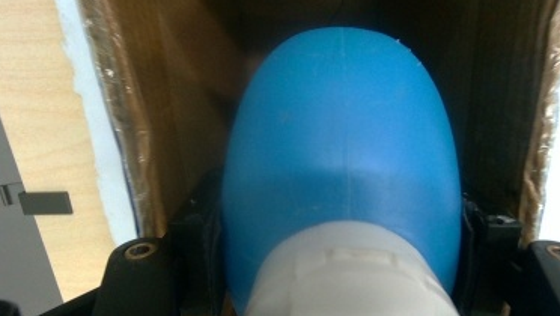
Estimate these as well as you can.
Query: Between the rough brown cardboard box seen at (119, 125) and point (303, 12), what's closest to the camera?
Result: The rough brown cardboard box seen at (119, 125).
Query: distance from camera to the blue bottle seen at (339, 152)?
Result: Roughly 0.071 meters.
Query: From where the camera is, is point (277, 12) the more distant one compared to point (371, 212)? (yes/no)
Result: Yes.
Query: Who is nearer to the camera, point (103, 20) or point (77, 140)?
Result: Point (103, 20).
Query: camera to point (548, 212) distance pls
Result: Roughly 0.240 meters.
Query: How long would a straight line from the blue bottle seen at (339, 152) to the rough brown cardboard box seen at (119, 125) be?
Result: Roughly 0.052 meters.
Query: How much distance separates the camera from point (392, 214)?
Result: Roughly 0.069 meters.
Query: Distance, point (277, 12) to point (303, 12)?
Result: Roughly 0.017 meters.
